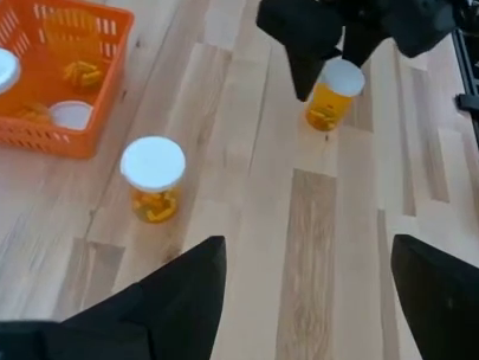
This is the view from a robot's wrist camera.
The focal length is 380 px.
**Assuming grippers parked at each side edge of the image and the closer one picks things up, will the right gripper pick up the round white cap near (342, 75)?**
yes

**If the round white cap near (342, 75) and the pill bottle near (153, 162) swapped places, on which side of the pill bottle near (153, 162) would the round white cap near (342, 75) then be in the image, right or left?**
left

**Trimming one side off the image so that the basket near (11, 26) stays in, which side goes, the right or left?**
right

